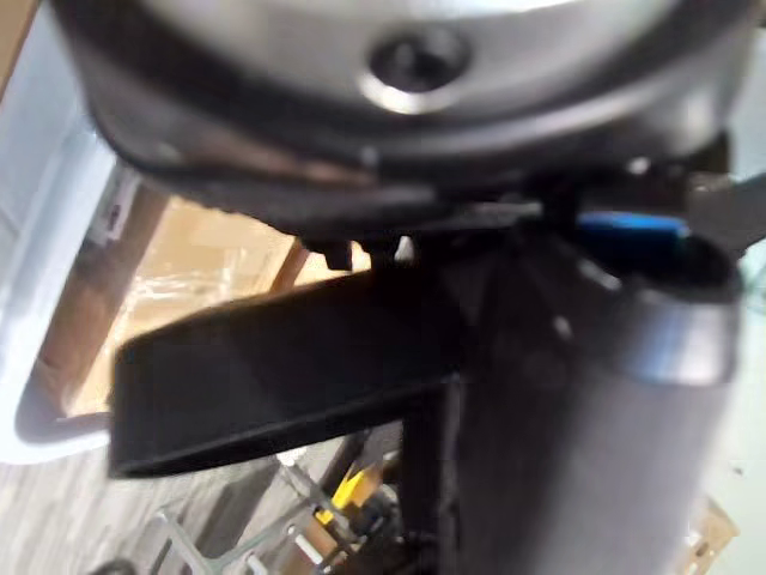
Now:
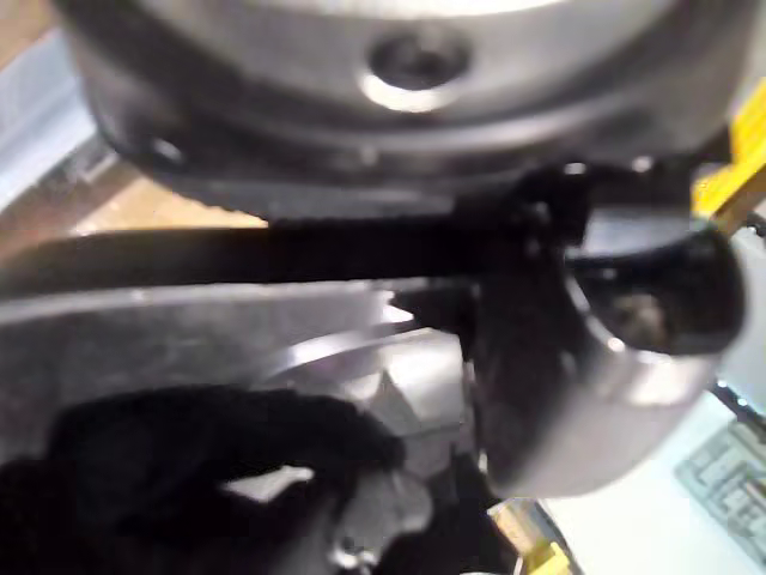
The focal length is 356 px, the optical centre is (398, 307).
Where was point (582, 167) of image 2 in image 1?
moved
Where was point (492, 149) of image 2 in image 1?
moved
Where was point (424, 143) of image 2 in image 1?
moved
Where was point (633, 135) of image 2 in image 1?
on the gripper
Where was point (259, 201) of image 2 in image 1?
on the gripper
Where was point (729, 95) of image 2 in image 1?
on the gripper
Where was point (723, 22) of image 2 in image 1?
on the gripper
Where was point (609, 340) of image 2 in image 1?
moved
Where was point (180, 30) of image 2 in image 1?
on the gripper
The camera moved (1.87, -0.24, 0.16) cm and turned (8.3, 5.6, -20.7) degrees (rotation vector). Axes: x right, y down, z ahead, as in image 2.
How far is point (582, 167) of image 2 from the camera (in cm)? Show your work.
Match in image 1: it moved, so can't triangulate
Estimated depth ≈ 5.3 cm
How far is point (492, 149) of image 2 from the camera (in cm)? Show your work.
Match in image 1: it moved, so can't triangulate
Estimated depth ≈ 5.1 cm
